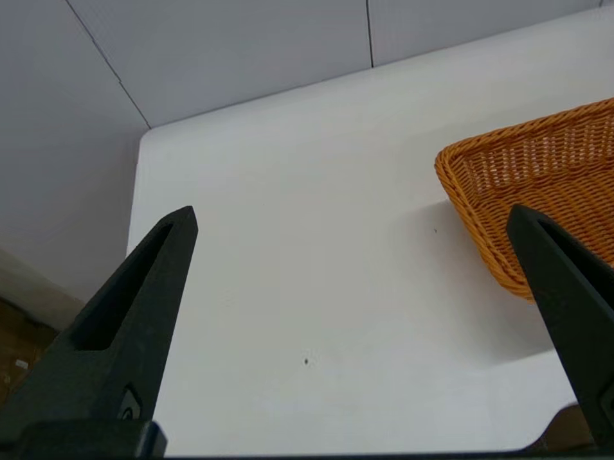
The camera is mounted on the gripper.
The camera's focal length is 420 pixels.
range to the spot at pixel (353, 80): 69.6 cm.
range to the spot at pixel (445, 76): 65.7 cm.
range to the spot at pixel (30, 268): 103.2 cm.
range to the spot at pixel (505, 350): 39.7 cm.
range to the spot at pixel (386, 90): 66.6 cm.
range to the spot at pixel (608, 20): 66.3 cm.
